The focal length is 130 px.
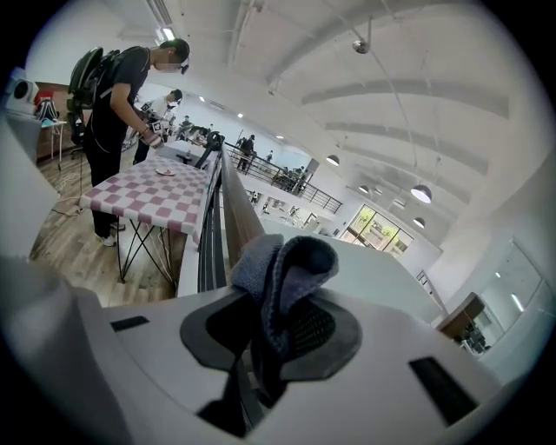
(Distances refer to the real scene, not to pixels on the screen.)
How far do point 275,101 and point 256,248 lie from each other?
206.96 inches

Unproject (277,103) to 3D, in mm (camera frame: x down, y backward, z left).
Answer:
(-3912, -3574, -56)

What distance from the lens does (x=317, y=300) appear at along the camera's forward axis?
73 mm

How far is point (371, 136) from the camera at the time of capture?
303.6 cm

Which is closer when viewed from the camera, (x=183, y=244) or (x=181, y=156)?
(x=183, y=244)

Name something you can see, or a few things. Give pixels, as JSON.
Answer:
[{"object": "person", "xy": [114, 104]}, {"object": "handrail", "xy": [234, 209]}, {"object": "cloth", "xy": [286, 260]}]

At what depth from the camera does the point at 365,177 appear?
5391mm

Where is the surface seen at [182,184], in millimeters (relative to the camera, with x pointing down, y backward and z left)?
(-253, -808, 662)

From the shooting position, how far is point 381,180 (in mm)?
4542

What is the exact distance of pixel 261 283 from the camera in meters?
0.086

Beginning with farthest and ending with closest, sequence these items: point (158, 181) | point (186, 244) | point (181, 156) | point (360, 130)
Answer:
point (360, 130) > point (181, 156) > point (186, 244) > point (158, 181)

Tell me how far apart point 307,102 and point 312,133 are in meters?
1.178

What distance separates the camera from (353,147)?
166.55 inches

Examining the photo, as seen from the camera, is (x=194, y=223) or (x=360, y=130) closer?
(x=194, y=223)

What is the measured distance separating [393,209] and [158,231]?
23.220 feet

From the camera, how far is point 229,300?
7.4 cm

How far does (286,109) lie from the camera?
3.745 metres

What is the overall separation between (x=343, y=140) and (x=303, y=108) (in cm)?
186.7
